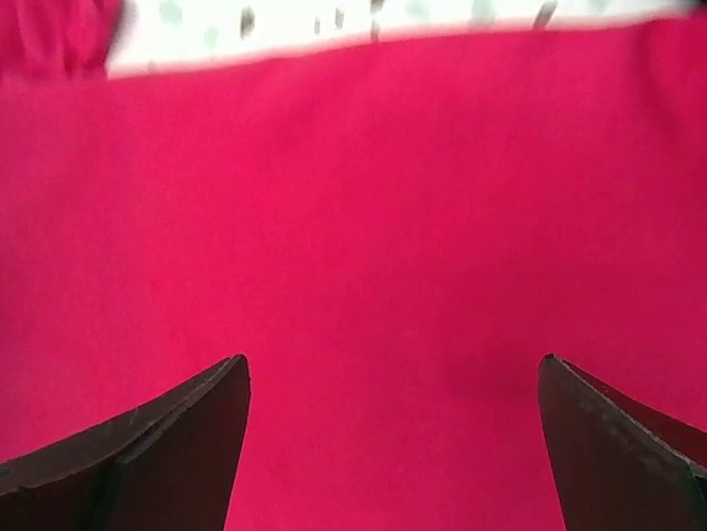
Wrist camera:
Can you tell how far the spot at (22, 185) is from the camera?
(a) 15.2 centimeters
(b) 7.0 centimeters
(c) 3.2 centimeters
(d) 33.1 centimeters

d

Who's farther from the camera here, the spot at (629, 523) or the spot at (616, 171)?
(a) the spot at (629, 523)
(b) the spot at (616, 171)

b

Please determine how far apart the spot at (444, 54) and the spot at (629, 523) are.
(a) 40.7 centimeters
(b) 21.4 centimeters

b

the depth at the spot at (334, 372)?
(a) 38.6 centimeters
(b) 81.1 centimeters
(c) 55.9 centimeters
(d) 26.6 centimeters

d

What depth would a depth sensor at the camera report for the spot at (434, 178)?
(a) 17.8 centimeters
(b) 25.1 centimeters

b

